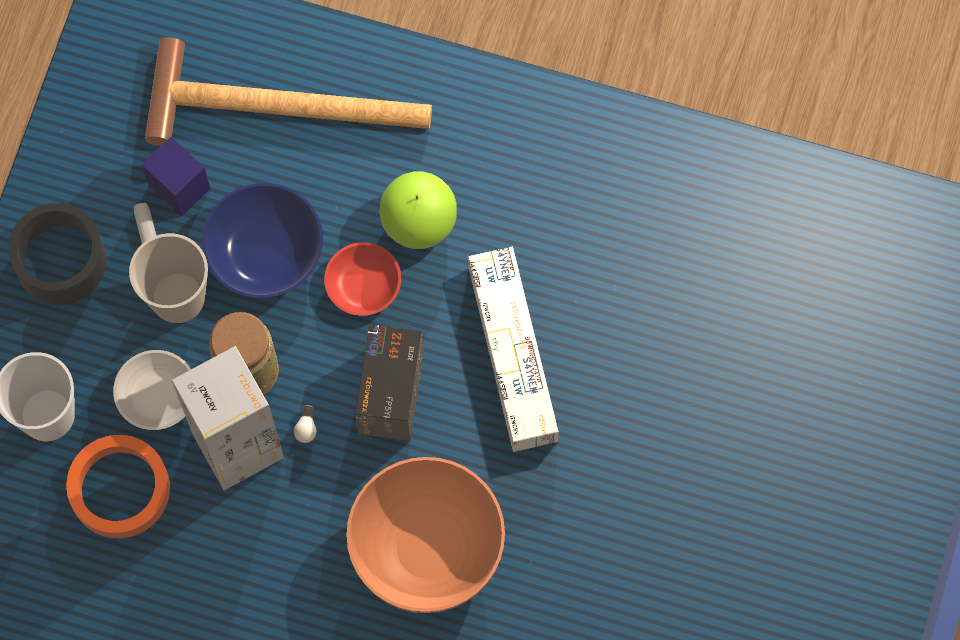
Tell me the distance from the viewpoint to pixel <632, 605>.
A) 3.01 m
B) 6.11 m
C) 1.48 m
A)
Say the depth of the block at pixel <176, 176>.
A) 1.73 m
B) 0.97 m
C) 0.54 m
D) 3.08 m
D)
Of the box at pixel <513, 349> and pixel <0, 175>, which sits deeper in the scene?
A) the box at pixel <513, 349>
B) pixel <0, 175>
B)
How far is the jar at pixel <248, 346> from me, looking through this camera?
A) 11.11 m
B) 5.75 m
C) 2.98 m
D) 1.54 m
C)
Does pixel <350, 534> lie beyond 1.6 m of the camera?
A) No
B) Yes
B)
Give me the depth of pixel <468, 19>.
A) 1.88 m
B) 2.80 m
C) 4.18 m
C)
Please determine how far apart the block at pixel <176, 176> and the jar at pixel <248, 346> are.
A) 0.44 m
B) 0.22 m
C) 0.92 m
B)
